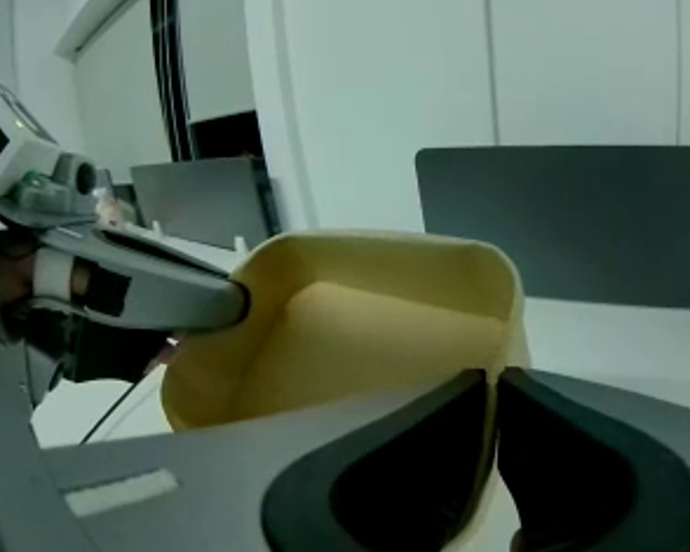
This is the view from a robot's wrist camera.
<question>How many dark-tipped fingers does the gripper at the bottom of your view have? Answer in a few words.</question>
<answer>Two fingers</answer>
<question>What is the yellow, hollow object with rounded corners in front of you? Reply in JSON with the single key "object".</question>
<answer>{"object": "open bin"}</answer>
<question>From this vantage point, how far off is point (348,116) in inches?</question>
<answer>27.6</answer>
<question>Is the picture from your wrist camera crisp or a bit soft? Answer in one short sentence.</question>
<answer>The picture is a bit soft and lacks fine detail.</answer>
